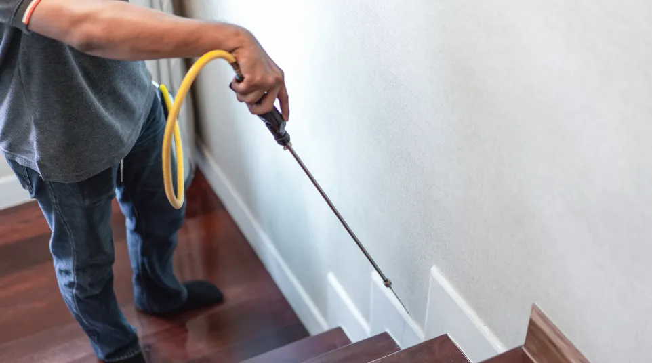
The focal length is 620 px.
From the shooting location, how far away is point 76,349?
1797mm

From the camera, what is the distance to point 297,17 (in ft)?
4.53

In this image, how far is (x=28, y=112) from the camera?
3.83 ft

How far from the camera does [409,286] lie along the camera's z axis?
50.8 inches

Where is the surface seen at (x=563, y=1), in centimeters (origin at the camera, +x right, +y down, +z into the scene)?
(27, -21, 71)

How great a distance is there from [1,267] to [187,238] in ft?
1.99

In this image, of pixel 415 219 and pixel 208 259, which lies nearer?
pixel 415 219

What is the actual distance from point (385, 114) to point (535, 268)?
0.40 meters

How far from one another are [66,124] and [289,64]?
1.77ft

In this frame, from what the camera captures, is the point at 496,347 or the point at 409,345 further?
the point at 409,345

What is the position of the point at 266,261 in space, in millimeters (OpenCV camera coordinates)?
(-199, 270, 2098)

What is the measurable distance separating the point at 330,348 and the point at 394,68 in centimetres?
88

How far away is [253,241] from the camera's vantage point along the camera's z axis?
2174mm

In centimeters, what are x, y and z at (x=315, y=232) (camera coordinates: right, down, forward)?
(-3, 14, 168)

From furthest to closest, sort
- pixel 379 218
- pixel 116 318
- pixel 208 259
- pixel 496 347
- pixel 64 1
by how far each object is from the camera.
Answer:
pixel 208 259 > pixel 116 318 > pixel 379 218 > pixel 496 347 > pixel 64 1

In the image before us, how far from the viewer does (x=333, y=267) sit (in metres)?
1.65

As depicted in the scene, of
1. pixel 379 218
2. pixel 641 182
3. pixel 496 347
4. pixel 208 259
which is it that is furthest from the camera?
pixel 208 259

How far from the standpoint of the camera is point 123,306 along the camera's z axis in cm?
194

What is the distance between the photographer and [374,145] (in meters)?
1.23

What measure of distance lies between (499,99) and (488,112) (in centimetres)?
3

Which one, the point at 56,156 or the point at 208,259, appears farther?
the point at 208,259

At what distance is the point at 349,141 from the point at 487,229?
43cm

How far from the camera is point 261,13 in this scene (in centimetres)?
157
